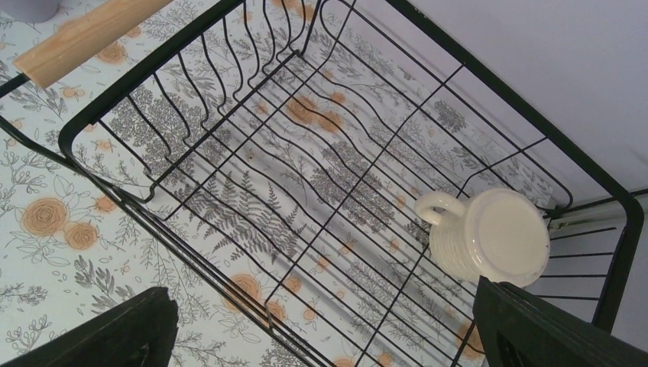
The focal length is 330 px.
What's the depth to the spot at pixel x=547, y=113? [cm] Around 41.4 cm.
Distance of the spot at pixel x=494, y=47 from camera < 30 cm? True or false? false
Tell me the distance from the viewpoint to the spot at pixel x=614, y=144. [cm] Maybe 39.4 cm.
